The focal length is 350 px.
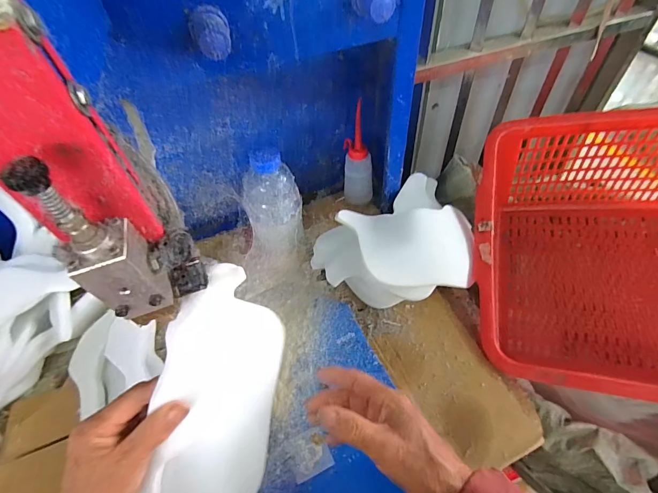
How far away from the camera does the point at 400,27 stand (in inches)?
15.68

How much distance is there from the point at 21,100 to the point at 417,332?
46.5cm

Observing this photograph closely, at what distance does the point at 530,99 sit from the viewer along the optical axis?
0.777 m

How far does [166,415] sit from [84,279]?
0.143 meters

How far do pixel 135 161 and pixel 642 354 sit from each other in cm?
79.1

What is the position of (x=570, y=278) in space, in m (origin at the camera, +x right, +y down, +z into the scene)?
(0.460, 0.062, 0.670)

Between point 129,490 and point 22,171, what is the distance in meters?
0.264

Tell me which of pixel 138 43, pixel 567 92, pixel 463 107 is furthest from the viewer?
pixel 567 92

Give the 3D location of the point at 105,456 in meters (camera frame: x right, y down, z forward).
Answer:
(-0.177, 0.167, 0.279)

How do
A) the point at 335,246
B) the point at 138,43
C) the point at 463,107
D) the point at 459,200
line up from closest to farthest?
the point at 138,43
the point at 335,246
the point at 459,200
the point at 463,107

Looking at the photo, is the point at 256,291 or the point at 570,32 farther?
the point at 570,32

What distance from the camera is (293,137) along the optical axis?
1.907 feet

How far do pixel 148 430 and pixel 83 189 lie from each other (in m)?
0.203

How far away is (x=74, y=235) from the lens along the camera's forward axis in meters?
0.199

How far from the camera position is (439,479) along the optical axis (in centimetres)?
27.8

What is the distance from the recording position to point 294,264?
22.76 inches

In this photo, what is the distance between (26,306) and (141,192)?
0.368 meters

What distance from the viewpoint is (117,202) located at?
8.62 inches

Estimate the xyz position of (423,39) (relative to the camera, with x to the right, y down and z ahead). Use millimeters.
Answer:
(146, -322, 546)

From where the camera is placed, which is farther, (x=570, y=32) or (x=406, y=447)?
(x=570, y=32)

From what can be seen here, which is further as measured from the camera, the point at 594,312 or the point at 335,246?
the point at 594,312

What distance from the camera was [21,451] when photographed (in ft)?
1.424

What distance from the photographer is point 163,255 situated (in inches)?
9.45
